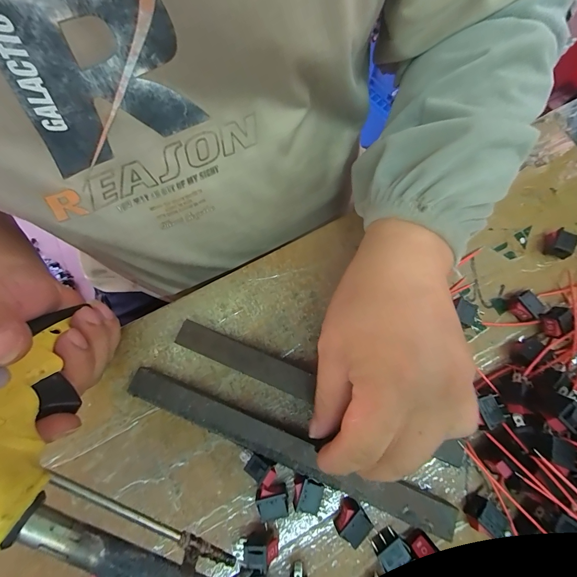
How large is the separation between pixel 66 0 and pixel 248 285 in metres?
0.189

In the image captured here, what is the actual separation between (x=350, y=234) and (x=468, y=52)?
0.460ft

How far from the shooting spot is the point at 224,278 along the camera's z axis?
0.865 feet

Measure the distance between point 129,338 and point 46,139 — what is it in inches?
5.74

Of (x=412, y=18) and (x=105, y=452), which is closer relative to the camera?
(x=412, y=18)

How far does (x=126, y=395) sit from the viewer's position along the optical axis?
23.9cm

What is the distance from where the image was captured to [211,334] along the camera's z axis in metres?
0.235

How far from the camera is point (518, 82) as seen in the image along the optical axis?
0.640ft

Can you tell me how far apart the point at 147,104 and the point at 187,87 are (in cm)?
2.7

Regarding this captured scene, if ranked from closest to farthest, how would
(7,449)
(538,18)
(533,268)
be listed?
(7,449) < (538,18) < (533,268)

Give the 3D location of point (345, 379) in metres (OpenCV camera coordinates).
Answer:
(0.031, 0.050, 0.169)

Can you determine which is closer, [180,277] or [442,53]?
[442,53]

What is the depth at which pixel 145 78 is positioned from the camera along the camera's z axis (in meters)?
0.178

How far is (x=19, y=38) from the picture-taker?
0.145 metres

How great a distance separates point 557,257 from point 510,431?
0.152 m

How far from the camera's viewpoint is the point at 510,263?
0.865ft

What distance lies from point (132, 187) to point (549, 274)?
0.338 m

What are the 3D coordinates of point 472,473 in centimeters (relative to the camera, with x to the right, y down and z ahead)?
(13.2, 13.2, 22.1)

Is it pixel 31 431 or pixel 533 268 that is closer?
pixel 31 431

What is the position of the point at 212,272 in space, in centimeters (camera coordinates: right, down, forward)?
(-7.1, -1.5, 28.9)

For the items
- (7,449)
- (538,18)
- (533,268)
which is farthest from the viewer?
(533,268)

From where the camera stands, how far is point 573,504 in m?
0.181

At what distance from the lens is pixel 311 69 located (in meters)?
0.185
